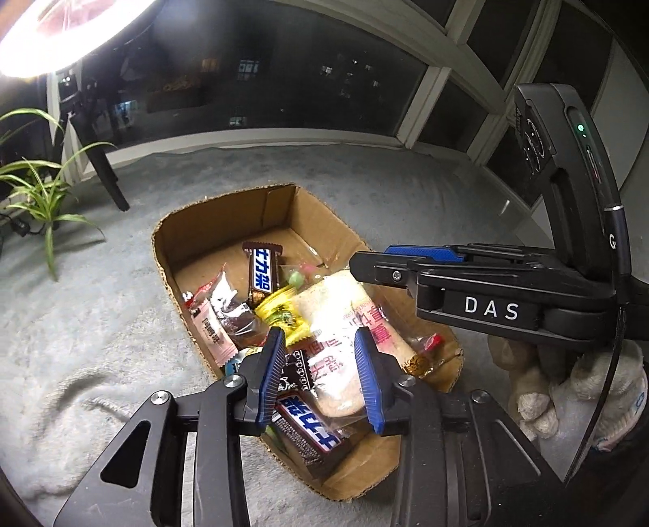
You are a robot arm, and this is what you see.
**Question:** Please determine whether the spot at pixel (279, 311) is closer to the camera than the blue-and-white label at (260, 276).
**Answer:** Yes

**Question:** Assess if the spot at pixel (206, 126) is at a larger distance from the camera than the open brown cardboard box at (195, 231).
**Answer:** Yes

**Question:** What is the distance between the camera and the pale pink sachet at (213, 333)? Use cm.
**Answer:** 16.6 cm

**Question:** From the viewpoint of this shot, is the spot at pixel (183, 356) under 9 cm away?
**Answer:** No

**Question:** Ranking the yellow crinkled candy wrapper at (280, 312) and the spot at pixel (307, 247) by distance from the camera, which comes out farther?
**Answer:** The spot at pixel (307, 247)

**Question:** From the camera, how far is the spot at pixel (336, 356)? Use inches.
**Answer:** 6.6 in

